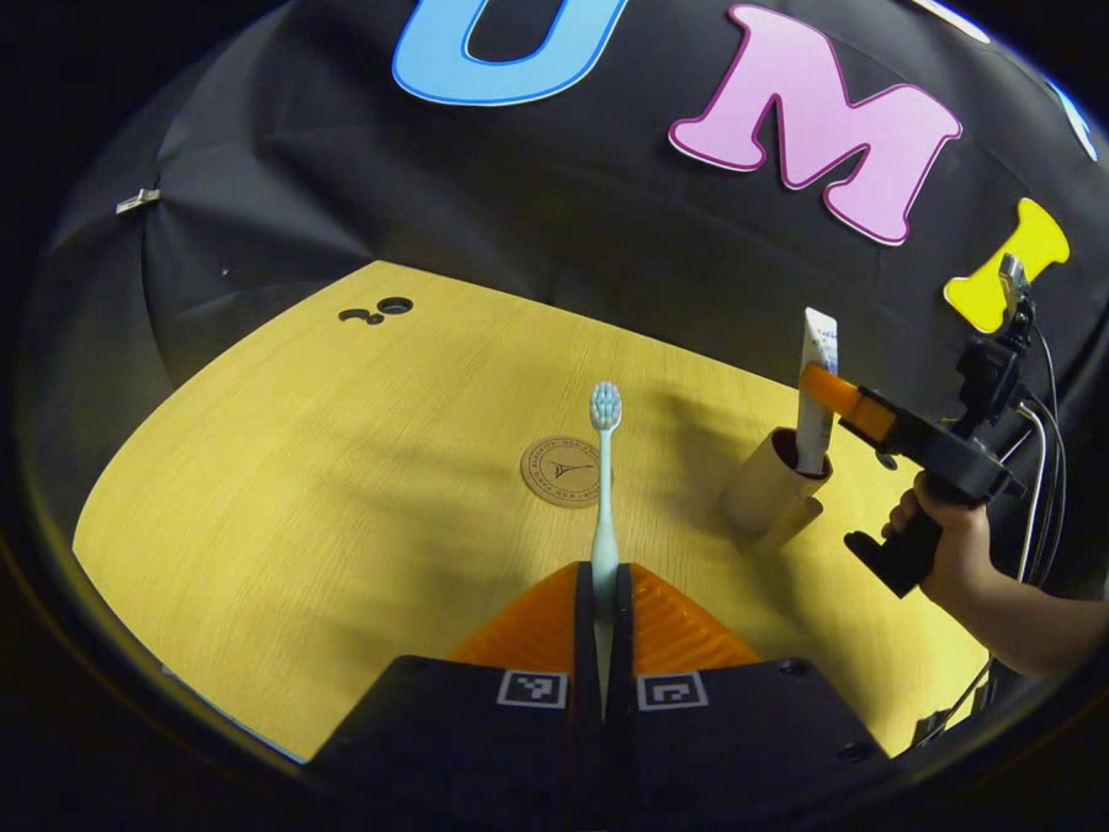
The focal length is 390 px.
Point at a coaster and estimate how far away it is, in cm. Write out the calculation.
Position in the image: (563, 457)
Endpoints: (521, 472), (597, 472)
Size in pixels = 597 - 521 = 76 px
Real size: about 7.2 cm
Depth = focal length * real size / size in pixels = 390 * 7.2 / 76 = 36.9 cm
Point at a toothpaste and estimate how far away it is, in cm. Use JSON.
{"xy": [810, 429], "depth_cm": 30.2}
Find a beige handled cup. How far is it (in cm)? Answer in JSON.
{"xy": [771, 507], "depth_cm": 32.8}
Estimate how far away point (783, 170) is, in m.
0.377
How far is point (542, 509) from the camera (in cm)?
31.9
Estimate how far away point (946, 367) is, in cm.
53.1
